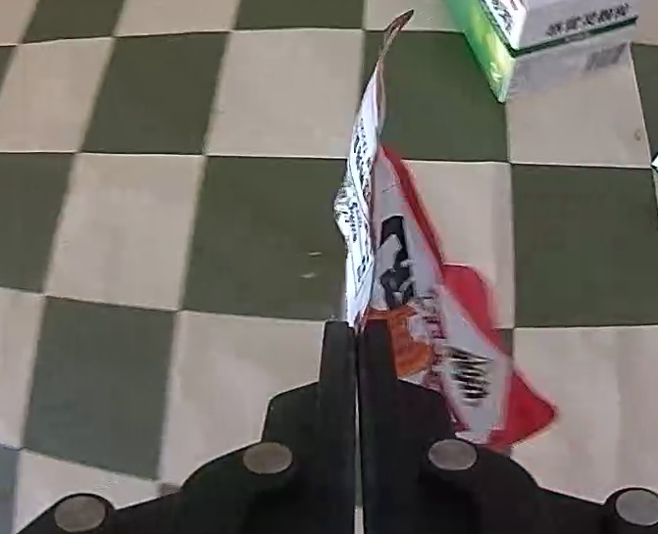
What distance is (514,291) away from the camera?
0.834 feet

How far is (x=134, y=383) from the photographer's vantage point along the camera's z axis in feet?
0.852

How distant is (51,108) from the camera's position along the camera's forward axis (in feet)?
1.023

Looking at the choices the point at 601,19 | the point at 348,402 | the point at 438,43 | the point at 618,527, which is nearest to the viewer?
the point at 618,527

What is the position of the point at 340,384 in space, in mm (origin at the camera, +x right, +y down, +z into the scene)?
(2, 20, 100)

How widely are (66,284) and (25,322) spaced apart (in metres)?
0.030

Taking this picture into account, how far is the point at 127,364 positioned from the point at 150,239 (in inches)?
2.41

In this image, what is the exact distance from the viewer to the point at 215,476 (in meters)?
0.078

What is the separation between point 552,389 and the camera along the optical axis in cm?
24.0

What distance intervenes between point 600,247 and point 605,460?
0.096m

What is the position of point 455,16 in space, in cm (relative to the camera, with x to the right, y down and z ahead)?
(6.8, -13.4, 29.7)

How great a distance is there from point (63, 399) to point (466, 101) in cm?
24.4

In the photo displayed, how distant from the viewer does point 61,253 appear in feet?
0.928

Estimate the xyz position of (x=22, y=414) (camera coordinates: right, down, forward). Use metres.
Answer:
(-0.148, 0.076, 0.260)

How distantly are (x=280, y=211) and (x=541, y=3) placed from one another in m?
0.151

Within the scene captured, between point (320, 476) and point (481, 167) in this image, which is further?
point (481, 167)

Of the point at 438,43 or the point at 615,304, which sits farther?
the point at 438,43

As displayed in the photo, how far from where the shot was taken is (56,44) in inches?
12.87

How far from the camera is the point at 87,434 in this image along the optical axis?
0.255 metres

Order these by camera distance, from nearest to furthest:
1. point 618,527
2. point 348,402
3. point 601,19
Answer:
point 618,527, point 348,402, point 601,19

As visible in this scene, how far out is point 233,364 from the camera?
258 millimetres

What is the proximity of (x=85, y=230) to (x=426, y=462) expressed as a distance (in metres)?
0.249
